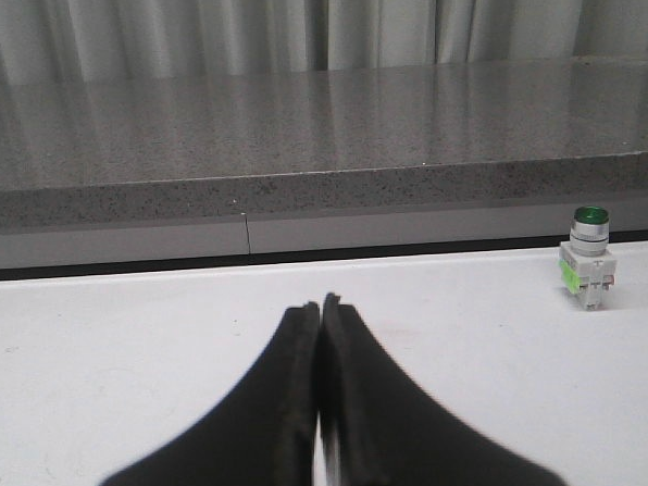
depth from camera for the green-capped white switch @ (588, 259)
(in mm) 427 mm
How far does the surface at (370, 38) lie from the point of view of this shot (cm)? 109.4 cm
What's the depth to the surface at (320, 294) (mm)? 492 mm
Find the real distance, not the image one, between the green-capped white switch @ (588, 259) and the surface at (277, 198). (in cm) 27.2 cm
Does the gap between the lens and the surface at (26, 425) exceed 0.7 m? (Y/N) N
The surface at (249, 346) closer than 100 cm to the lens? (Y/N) Y
